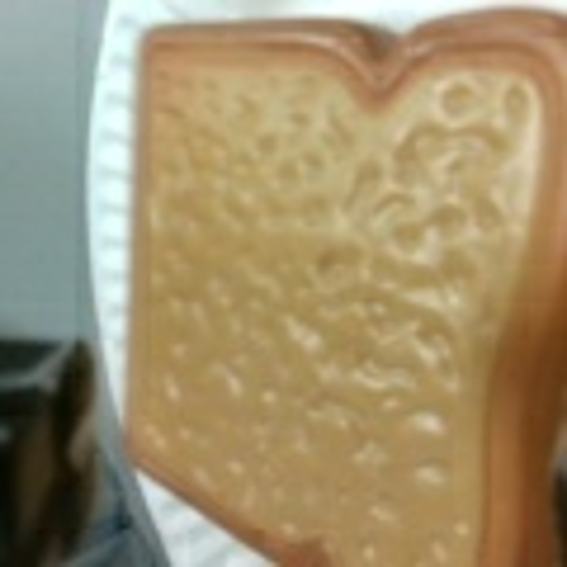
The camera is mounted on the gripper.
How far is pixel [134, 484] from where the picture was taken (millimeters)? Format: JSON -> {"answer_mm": 236}
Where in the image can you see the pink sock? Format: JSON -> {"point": null}
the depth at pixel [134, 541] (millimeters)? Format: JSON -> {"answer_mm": 238}
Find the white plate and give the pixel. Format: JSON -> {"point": [111, 177]}
